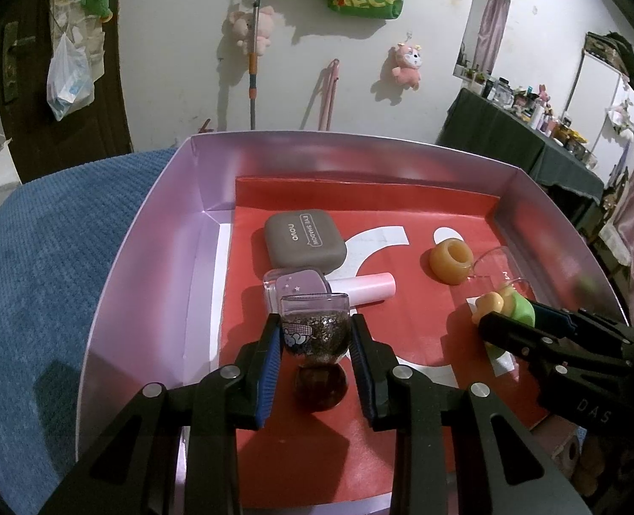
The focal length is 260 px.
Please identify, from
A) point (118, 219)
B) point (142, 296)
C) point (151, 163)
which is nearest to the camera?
point (142, 296)

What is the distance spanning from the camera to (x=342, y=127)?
51.05 inches

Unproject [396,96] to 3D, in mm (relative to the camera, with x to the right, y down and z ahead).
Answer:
(435, -871, 1183)

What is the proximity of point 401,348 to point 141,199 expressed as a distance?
0.811 feet

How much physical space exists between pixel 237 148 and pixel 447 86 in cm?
156.1

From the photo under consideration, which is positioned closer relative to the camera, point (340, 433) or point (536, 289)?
point (340, 433)

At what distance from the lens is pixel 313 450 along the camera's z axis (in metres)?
0.101

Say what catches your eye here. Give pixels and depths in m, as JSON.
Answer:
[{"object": "grey case", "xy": [303, 238], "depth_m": 0.165}, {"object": "glitter bottle", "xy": [315, 335], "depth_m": 0.102}, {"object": "open box", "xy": [147, 256], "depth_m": 0.101}]

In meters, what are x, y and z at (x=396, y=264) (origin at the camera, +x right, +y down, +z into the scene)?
(0.059, 0.005, 0.188)

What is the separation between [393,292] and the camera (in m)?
0.157

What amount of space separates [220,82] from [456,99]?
132.6cm

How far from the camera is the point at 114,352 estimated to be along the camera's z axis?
0.215ft

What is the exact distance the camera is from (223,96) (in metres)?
1.052

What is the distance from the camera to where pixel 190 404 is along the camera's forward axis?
0.208ft

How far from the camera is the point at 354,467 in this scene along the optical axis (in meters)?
0.096

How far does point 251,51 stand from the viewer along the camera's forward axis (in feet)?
2.674

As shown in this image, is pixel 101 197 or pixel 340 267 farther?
pixel 101 197

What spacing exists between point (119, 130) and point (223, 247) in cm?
134.1
